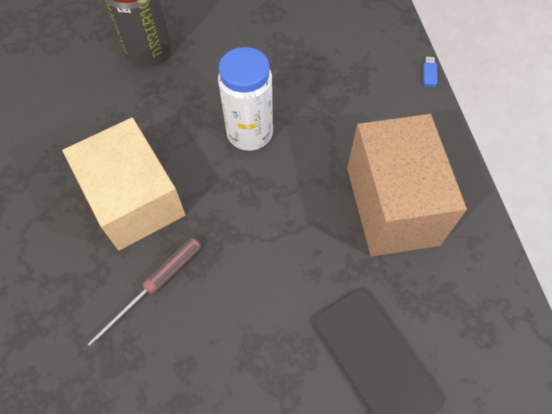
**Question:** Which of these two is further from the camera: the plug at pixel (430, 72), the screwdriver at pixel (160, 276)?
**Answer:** the plug

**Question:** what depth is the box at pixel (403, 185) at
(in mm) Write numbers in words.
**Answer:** five hundred twenty-one millimetres

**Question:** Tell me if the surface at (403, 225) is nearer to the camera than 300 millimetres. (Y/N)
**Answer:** N

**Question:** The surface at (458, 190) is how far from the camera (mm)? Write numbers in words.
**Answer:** five hundred eighteen millimetres

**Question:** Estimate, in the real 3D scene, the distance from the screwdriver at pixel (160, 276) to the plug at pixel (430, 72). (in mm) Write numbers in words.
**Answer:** four hundred fifty-five millimetres

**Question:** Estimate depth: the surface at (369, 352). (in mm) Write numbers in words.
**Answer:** five hundred twenty-nine millimetres

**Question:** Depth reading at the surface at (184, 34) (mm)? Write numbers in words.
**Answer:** seven hundred fifty millimetres

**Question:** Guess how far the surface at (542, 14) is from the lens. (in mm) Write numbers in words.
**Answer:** one thousand nine hundred nine millimetres

